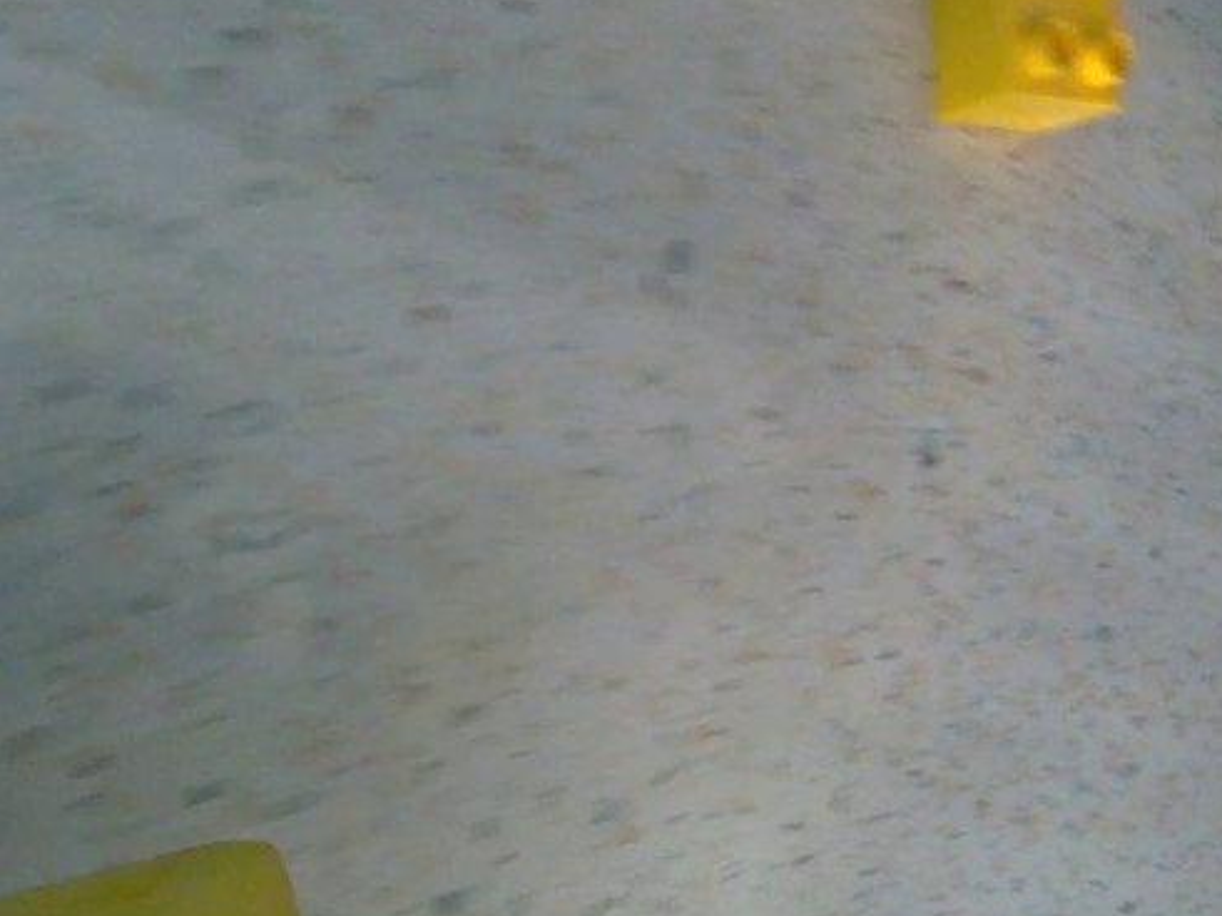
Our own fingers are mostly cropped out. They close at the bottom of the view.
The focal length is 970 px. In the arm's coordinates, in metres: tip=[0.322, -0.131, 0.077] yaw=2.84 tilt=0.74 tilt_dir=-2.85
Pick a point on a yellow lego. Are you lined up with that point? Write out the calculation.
Yellow lego: at (1026, 33)
Where the gripper would land if it went straight down: (508, 739)
Error right in the picture ≈ 0.085 m
Error up in the picture ≈ 0.114 m
Picture right, in the arm's axes = (cos(yaw), sin(yaw)) = (cos(2.84), sin(2.84)) = (-0.955, 0.297)
Picture up, in the arm's axes = (-sin(yaw), cos(yaw)) = (-0.297, -0.955)
Move = error right · picture right + error up · picture up = 0.085 · (-0.955, 0.297) + 0.114 · (-0.297, -0.955) = (-0.115, -0.084) m
Target = tip + move = (0.322, -0.131) + (-0.115, -0.084) = (0.207, -0.215) m
Distance to move = √((-0.115)² + (-0.084)²) = 0.142 m
Lined up (within 0.02 m)? 0.142 ≥ 0.02, so no
